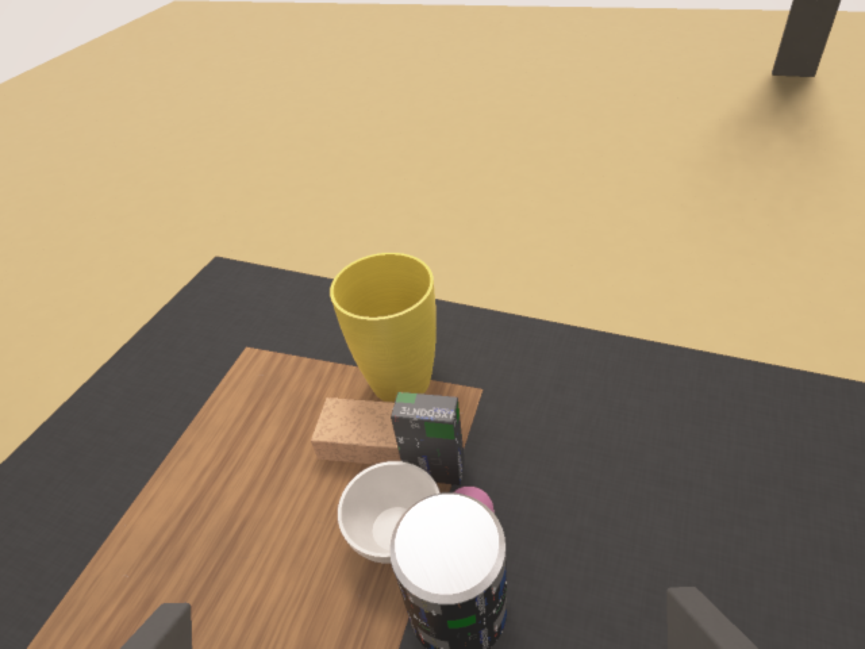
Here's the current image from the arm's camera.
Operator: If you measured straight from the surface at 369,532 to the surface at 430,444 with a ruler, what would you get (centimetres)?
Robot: about 9 cm
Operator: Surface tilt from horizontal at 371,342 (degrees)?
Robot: about 87 deg
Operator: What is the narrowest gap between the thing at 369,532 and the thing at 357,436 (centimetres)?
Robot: about 2 cm
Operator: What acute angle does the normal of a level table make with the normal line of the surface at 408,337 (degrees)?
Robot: about 87 deg
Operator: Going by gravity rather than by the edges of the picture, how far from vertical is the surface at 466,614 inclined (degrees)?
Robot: about 0 deg
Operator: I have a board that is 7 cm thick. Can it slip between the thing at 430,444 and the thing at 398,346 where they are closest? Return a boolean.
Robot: false
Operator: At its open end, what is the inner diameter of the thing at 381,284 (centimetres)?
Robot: about 9 cm
